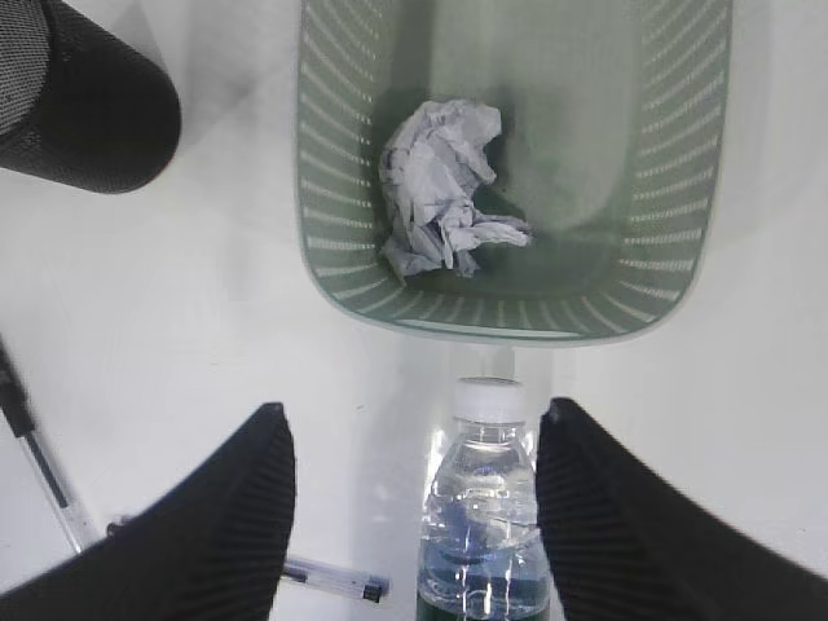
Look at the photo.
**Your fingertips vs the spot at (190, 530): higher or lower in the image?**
Higher

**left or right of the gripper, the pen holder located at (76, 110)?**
Left

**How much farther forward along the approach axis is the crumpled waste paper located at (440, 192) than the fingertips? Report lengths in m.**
0.167 m

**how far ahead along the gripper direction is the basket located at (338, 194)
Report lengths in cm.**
17.2 cm

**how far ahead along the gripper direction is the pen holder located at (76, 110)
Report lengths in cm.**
17.9 cm

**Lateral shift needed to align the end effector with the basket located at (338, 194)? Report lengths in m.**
Left by 0.028 m

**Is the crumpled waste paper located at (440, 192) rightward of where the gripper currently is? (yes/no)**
Yes

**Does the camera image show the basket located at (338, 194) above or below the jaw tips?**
Above

